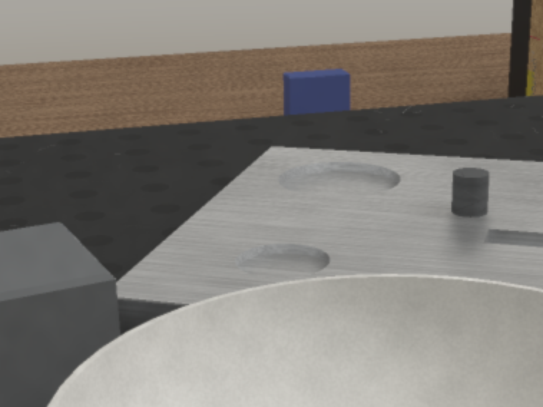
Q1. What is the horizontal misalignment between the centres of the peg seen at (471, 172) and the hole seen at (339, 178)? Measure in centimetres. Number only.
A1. 6.3

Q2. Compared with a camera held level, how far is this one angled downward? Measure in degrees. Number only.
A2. 18

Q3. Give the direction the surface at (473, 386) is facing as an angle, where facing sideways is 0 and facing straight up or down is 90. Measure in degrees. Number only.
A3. 44

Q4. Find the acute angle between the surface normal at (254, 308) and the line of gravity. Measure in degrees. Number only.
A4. 82

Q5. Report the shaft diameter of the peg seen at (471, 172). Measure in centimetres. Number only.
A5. 1.3

